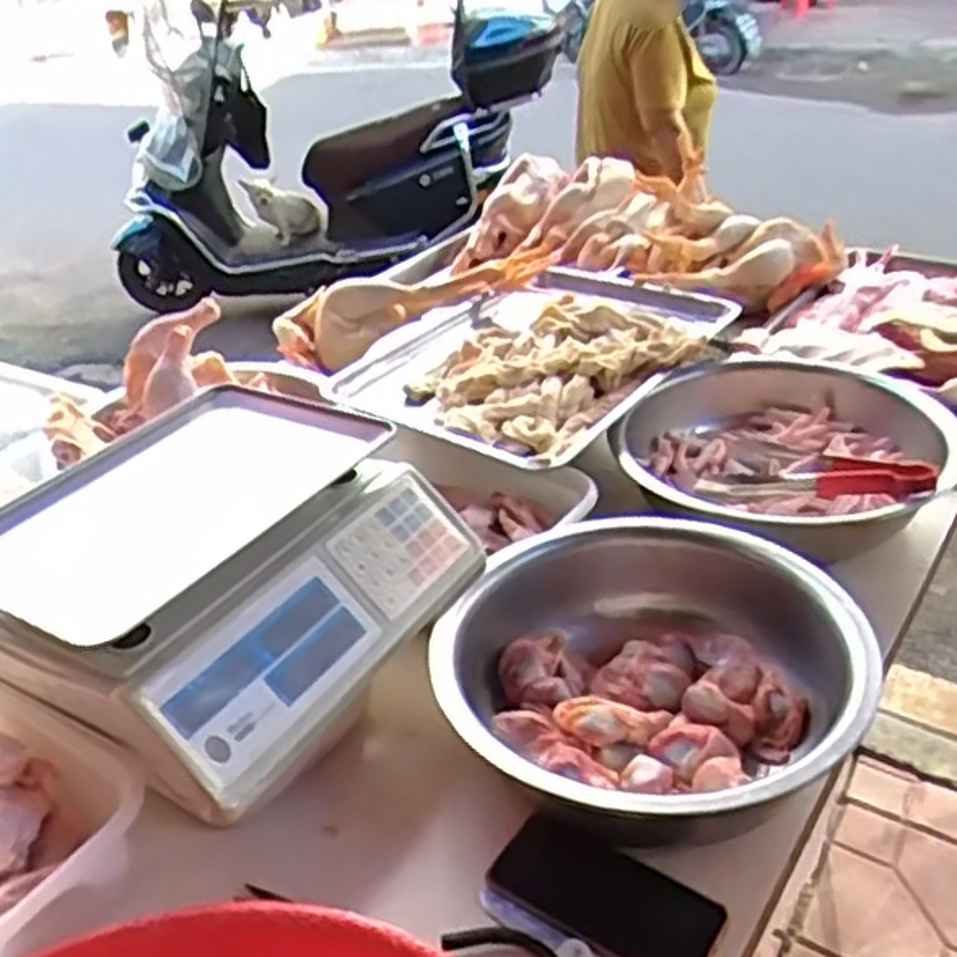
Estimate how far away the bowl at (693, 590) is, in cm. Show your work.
Endpoints: (428, 677), (882, 677)
True span: about 37.4 cm
Span in pixels = 882 - 428 = 454 px
Focal length: about 960 px
Distance from the camera = focal length * true span / span in pixels = 960 * 37.4 / 454 = 79.1 cm
